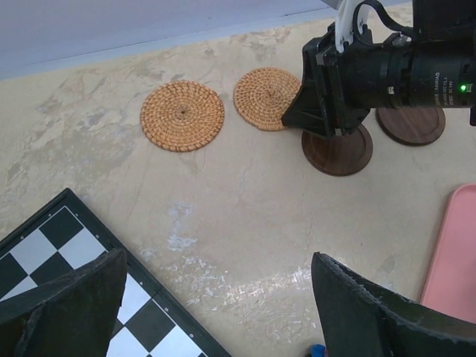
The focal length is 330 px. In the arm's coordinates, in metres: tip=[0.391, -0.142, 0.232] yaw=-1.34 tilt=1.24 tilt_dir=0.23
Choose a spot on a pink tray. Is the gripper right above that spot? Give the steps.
Pink tray: pixel (460, 289)
Where the gripper would land: (226, 307)
Error right in the picture ≈ 0.256 m
Error up in the picture ≈ 0.017 m
Picture right, in the arm's axes = (cos(yaw), sin(yaw)) = (cos(-1.34), sin(-1.34)) = (0.229, -0.973)
Picture up, in the arm's axes = (-sin(yaw), cos(yaw)) = (0.973, 0.229)
Move = error right × picture right + error up × picture up = 0.256 × (0.229, -0.973) + 0.017 × (0.973, 0.229) = (0.075, -0.245) m
Target = tip + move = (0.391, -0.142) + (0.075, -0.245) = (0.466, -0.387) m
Distance to move = √(0.075² + (-0.245)²) = 0.256 m
Lined up (within 0.02 m)? 0.256 ≥ 0.02, so no
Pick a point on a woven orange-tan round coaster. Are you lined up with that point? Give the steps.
Woven orange-tan round coaster: pixel (183, 112)
Where the gripper would land: (226, 307)
Error right in the picture ≈ -0.056 m
Error up in the picture ≈ 0.241 m
Picture right, in the arm's axes = (cos(yaw), sin(yaw)) = (cos(-1.34), sin(-1.34)) = (0.229, -0.973)
Picture up, in the arm's axes = (-sin(yaw), cos(yaw)) = (0.973, 0.229)
Move = error right × picture right + error up × picture up = -0.056 × (0.229, -0.973) + 0.241 × (0.973, 0.229) = (0.222, 0.110) m
Target = tip + move = (0.391, -0.142) + (0.222, 0.110) = (0.613, -0.032) m
Distance to move = √(0.222² + 0.110²) = 0.248 m
Lined up (within 0.02 m)? 0.248 ≥ 0.02, so no
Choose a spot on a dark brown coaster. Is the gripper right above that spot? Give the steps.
Dark brown coaster: pixel (343, 156)
Where the gripper would land: (226, 307)
Error right in the picture ≈ 0.143 m
Error up in the picture ≈ 0.178 m
Picture right, in the arm's axes = (cos(yaw), sin(yaw)) = (cos(-1.34), sin(-1.34)) = (0.229, -0.973)
Picture up, in the arm's axes = (-sin(yaw), cos(yaw)) = (0.973, 0.229)
Move = error right × picture right + error up × picture up = 0.143 × (0.229, -0.973) + 0.178 × (0.973, 0.229) = (0.206, -0.098) m
Target = tip + move = (0.391, -0.142) + (0.206, -0.098) = (0.597, -0.240) m
Distance to move = √(0.206² + (-0.098)²) = 0.228 m
Lined up (within 0.02 m)? 0.228 ≥ 0.02, so no
